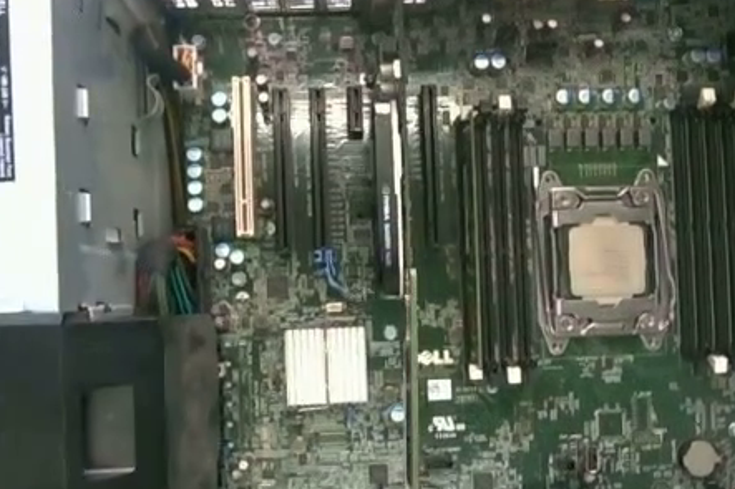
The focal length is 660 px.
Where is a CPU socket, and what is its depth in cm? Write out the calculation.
Pixel: (606, 261)
Opposite edges: (603, 187), (605, 336)
Size in pixels = √((605 − 603)² + (336 − 187)²) = 149 px
True size ≈ 8.3 cm
Depth = focal length × true size / size in pixels = 660 × 8.3 / 149 = 36.8 cm
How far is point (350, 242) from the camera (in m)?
0.363
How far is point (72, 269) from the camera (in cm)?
22.7
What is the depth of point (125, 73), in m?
0.291
